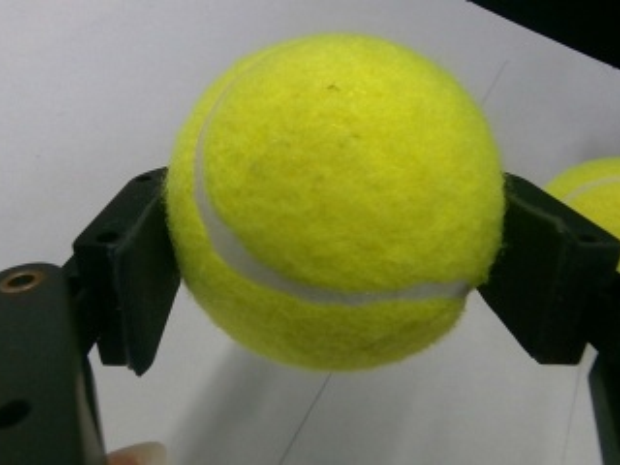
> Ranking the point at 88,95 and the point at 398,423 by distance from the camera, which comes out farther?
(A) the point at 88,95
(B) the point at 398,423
A
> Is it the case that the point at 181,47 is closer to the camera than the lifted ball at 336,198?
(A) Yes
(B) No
B
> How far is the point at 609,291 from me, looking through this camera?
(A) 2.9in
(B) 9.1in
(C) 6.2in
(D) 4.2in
A
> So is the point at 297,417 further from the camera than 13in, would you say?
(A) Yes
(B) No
B
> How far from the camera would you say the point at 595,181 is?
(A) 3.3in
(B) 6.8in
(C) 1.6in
B
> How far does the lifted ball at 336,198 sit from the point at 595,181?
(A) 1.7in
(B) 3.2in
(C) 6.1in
C
